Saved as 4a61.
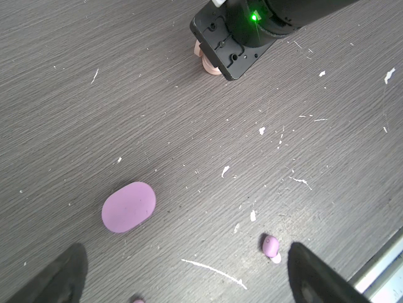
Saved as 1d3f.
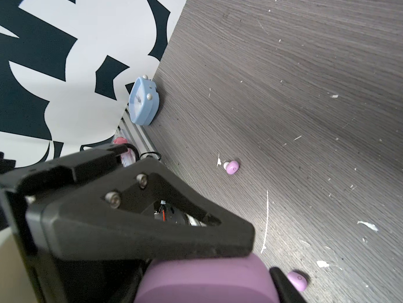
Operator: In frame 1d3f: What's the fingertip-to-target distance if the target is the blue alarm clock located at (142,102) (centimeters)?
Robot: Around 42.2 cm.
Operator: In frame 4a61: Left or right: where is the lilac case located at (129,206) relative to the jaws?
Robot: Left.
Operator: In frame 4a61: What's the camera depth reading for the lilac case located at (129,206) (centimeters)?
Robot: Around 22.5 cm.
